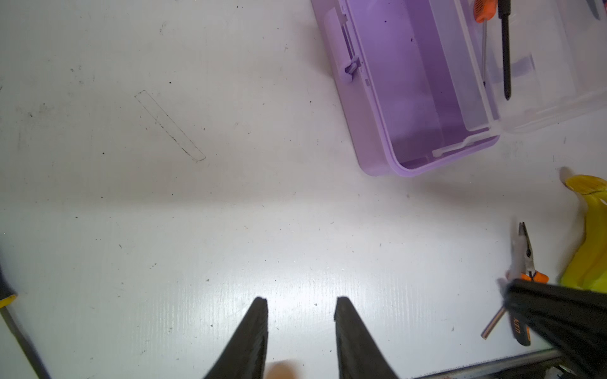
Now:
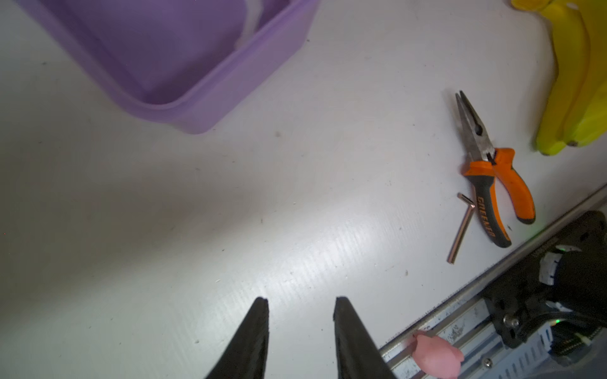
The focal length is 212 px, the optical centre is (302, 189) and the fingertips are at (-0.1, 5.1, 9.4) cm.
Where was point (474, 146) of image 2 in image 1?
[522, 262]
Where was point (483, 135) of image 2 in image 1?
[530, 257]
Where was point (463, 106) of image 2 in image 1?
[522, 232]
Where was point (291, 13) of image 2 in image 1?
[461, 154]
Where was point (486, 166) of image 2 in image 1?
[527, 279]
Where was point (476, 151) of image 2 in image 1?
[523, 266]
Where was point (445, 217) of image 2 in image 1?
[488, 302]
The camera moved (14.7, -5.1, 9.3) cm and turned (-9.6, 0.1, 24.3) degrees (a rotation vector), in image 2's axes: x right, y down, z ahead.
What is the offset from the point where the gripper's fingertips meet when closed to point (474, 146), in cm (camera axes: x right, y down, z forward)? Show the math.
Same point in image 1: (522, 262)
Lens distortion: small
Without the rotation = (522, 262) rotated by (9.6, -0.1, -24.3) degrees = (523, 131)
Parallax in x = 523 - 474 = 49 px
Pixels from centre = 523 - 302 = 221 px
Depth = (focal length × move right - pixels from centre × move ahead) / parallax = (212 × 14.7 - 221 × 9.3) / 49 = (3116.4 - 2055.3) / 49 = 1061.1 / 49 = 21.7 cm
Right of the camera ≈ 17.7 cm
Down from the camera ≈ -4.1 cm
From the fingertips = (right, down, depth) - fingertips = (17.7, -4.1, 21.7) - (-0.1, 5.1, 9.4) = (17.8, -9.2, 12.3) cm
Would the fingertips close on that exact spot? no
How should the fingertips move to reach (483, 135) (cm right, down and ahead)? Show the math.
Same point in image 1: (530, 257)
Lens distortion: small
Without the rotation = (530, 257) rotated by (9.6, -0.1, -24.3) degrees = (529, 123)
Parallax in x = 529 - 483 = 46 px
Pixels from centre = 529 - 302 = 227 px
Depth = (focal length × move right - pixels from centre × move ahead) / parallax = (212 × 14.7 - 227 × 9.3) / 46 = (3116.4 - 2111.1) / 46 = 1005.3 / 46 = 21.9 cm
Right of the camera ≈ 18.8 cm
Down from the camera ≈ -5.3 cm
From the fingertips = (right, down, depth) - fingertips = (18.8, -5.3, 21.9) - (-0.1, 5.1, 9.4) = (18.9, -10.4, 12.5) cm
Would the fingertips close on that exact spot? no
